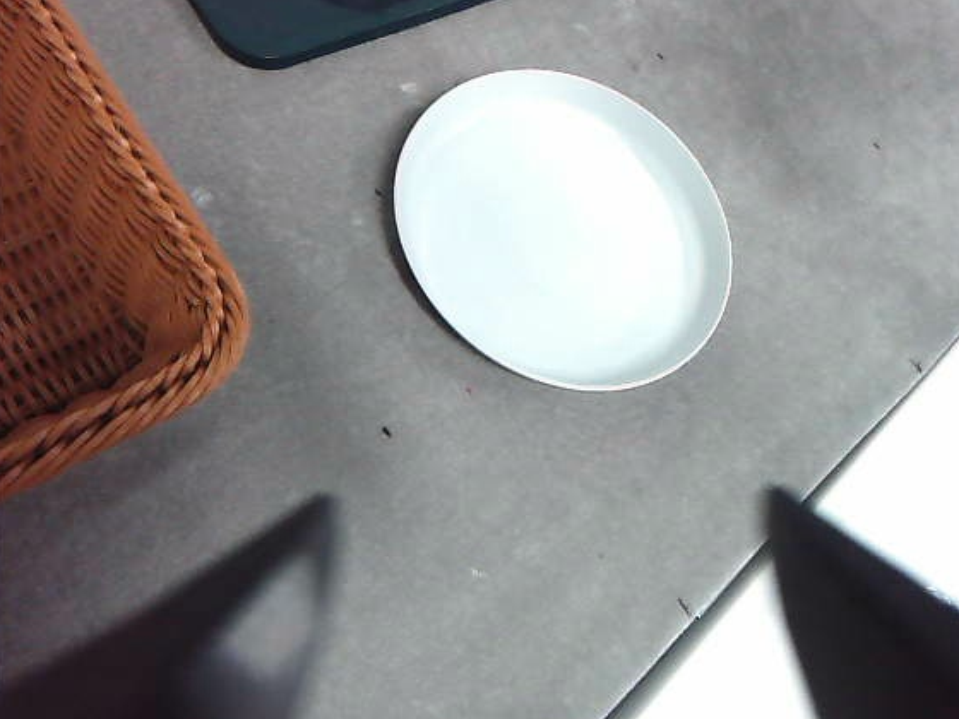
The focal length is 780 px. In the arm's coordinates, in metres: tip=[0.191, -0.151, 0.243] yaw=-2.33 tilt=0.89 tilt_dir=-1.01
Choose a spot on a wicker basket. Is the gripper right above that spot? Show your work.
Wicker basket: at (119, 305)
Spot straight below the gripper: (391, 655)
Offset right in the picture ≈ -0.123 m
Offset up in the picture ≈ 0.126 m
Picture right, in the arm's axes = (cos(yaw), sin(yaw)) = (cos(-2.33), sin(-2.33)) = (-0.688, -0.725)
Picture up, in the arm's axes = (-sin(yaw), cos(yaw)) = (0.725, -0.688)
Move = offset right × picture right + offset up × picture up = -0.123 × (-0.688, -0.725) + 0.126 × (0.725, -0.688) = (0.176, 0.002) m
Goal = tip + move = (0.191, -0.151) + (0.176, 0.002) = (0.367, -0.149) m
Distance to move = √(0.176² + 0.002²) = 0.176 m
Lined up (within 0.02 m)? 0.176 ≥ 0.02, so no
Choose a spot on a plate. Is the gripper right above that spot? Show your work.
Plate: at (564, 233)
Spot straight below the gripper: (391, 655)
Offset right in the picture ≈ 0.071 m
Offset up in the picture ≈ 0.209 m
Picture right, in the arm's axes = (cos(yaw), sin(yaw)) = (cos(-2.33), sin(-2.33)) = (-0.688, -0.725)
Picture up, in the arm's axes = (-sin(yaw), cos(yaw)) = (0.725, -0.688)
Move = offset right × picture right + offset up × picture up = 0.071 × (-0.688, -0.725) + 0.209 × (0.725, -0.688) = (0.103, -0.195) m
Goal = tip + move = (0.191, -0.151) + (0.103, -0.195) = (0.294, -0.346) m
Distance to move = √(0.103² + (-0.195)²) = 0.221 m
Lined up (within 0.02 m)? 0.221 ≥ 0.02, so no
